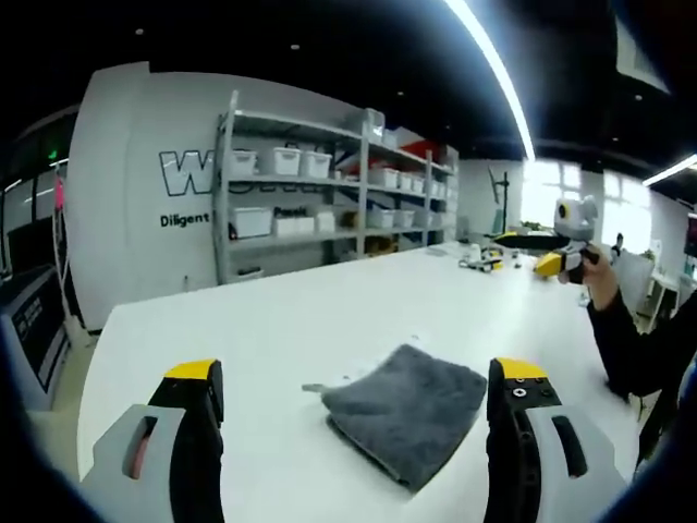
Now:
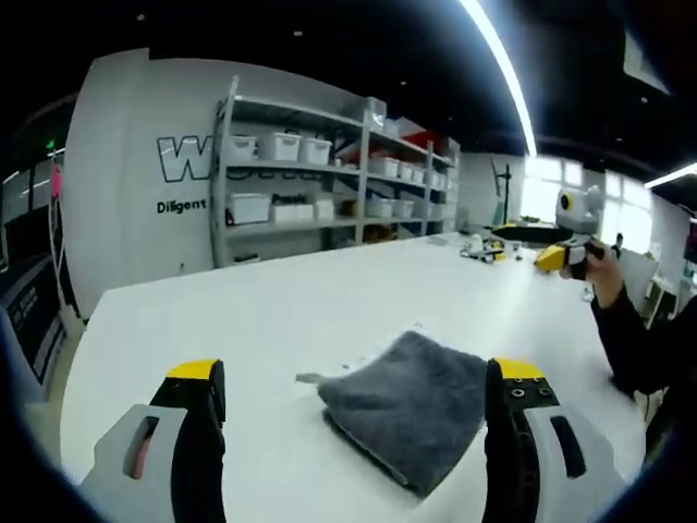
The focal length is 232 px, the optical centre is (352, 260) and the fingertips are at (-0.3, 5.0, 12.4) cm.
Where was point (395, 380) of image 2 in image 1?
[390, 389]
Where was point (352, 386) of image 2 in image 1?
[351, 394]
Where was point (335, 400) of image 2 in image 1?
[337, 407]
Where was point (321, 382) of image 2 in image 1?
[325, 392]
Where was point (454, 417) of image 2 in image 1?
[441, 421]
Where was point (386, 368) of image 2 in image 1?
[382, 379]
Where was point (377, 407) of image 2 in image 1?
[373, 413]
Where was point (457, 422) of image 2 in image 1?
[444, 425]
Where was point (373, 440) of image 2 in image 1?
[369, 442]
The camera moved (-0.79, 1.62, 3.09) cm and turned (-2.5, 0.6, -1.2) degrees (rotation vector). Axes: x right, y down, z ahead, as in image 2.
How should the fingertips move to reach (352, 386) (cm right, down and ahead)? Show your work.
Same point in image 1: (351, 394)
Lens distortion: too large to triangulate
Depth ≈ 23.2 cm
Right of the camera ≈ -0.1 cm
Down from the camera ≈ 14.0 cm
Offset = (right, down, depth) - fingertips = (-0.1, 14.0, 23.2) - (-0.3, 5.0, 12.4) = (0.2, 9.0, 10.8) cm
Between the fingers? no
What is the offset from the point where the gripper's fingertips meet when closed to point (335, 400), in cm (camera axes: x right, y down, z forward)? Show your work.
Same point in image 1: (337, 407)
Lens distortion: too large to triangulate
Depth ≈ 22.1 cm
Right of the camera ≈ -1.9 cm
Down from the camera ≈ 15.3 cm
Offset = (right, down, depth) - fingertips = (-1.9, 15.3, 22.1) - (-0.3, 5.0, 12.4) = (-1.6, 10.3, 9.7) cm
Between the fingers? no
